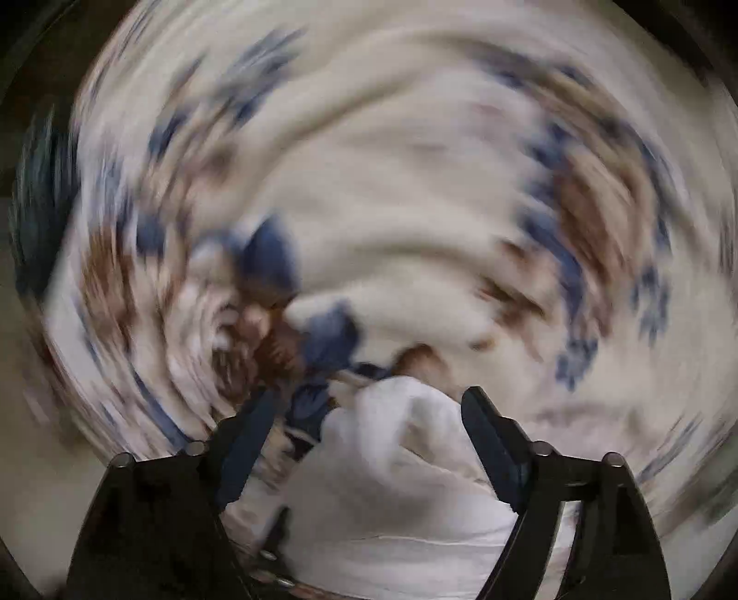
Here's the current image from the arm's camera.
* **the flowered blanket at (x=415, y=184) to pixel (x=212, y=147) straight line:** 15.4 centimetres
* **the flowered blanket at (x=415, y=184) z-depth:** 16.1 centimetres
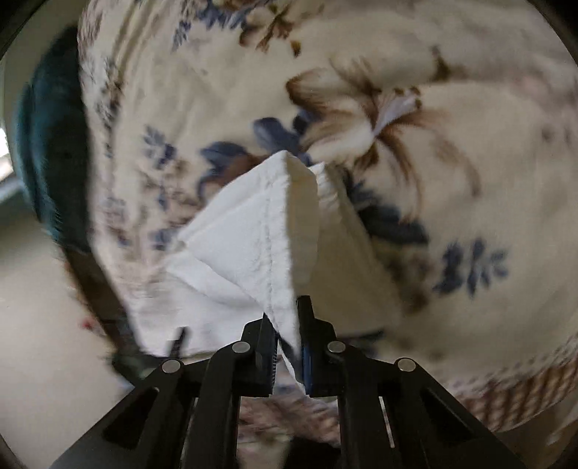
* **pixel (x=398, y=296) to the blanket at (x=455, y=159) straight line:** 12.6 centimetres
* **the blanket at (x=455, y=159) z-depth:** 12.8 centimetres
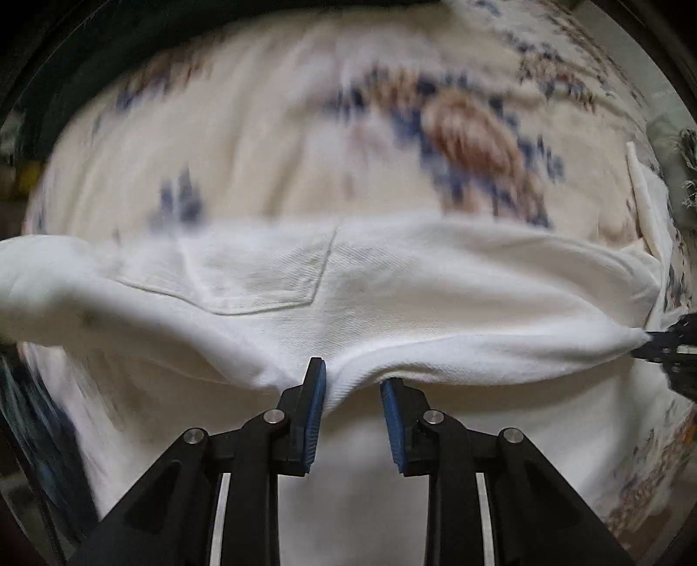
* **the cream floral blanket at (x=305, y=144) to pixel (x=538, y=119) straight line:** 27.5 centimetres
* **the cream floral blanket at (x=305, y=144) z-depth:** 18.6 centimetres
